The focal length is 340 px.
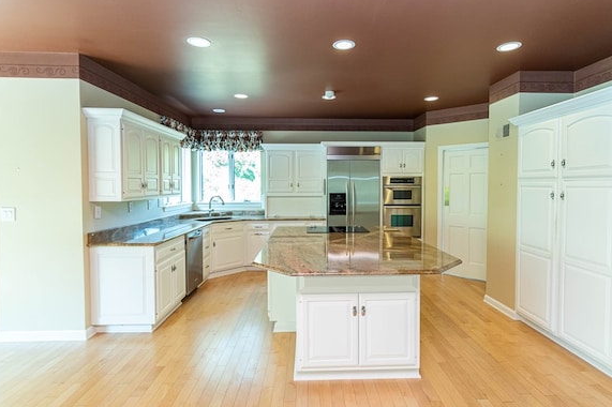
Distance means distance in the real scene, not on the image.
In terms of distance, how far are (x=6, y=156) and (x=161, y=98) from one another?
6.39 feet

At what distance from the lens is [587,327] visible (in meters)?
2.63

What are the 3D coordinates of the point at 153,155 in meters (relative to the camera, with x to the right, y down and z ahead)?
(-1.74, -0.55, 4.02)

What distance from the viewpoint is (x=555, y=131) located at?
2.93 meters

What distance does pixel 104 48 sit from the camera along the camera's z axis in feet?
9.74

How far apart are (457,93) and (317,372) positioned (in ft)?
12.2

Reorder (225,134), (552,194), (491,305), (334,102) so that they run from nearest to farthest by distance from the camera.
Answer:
(552,194) → (491,305) → (334,102) → (225,134)

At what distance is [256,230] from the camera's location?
5740mm

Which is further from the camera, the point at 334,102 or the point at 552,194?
the point at 334,102

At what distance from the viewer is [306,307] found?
2499 millimetres

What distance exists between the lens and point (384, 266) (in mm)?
2305

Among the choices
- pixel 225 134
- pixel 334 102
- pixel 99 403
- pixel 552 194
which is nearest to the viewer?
pixel 99 403

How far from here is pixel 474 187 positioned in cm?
502

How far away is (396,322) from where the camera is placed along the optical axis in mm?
2505

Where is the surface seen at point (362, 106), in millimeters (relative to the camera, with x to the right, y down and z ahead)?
(863, -1463, 5140)

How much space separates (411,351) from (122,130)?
3.16m

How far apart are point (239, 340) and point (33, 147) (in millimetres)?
2523

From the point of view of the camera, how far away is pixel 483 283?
497 cm

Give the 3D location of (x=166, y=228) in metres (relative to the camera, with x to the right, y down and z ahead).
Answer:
(-1.75, 0.32, 4.43)

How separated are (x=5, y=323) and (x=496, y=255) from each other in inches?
195

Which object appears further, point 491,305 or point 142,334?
point 491,305

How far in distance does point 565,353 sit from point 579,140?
1.78 meters

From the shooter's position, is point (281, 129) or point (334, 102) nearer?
point (334, 102)
